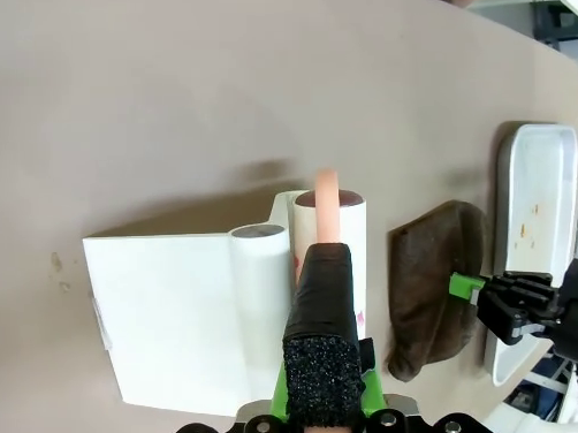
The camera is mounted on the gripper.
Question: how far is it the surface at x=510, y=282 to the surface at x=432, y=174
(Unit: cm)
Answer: Approximately 12.9 cm

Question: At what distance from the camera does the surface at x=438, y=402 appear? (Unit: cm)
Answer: Approximately 45.7 cm

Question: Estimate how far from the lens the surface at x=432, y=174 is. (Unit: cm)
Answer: Approximately 37.3 cm

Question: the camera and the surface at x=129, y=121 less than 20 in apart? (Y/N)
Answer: Y

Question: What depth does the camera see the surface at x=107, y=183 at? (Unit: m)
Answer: Approximately 0.206 m

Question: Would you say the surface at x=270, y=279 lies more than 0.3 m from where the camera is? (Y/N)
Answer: N

